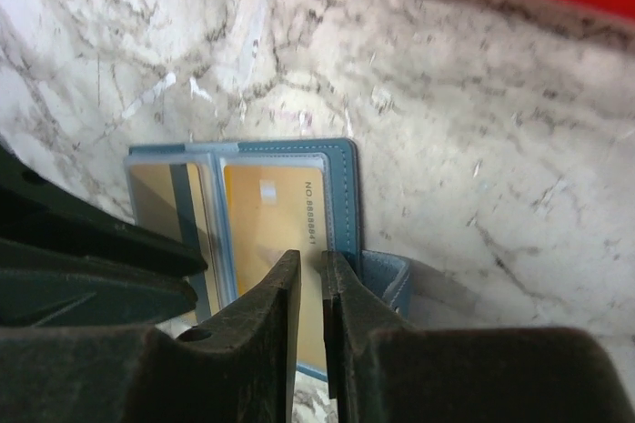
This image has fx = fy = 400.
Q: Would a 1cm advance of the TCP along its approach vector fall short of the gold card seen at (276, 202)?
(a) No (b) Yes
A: b
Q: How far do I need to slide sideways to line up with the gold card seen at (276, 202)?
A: Left by 1.6cm
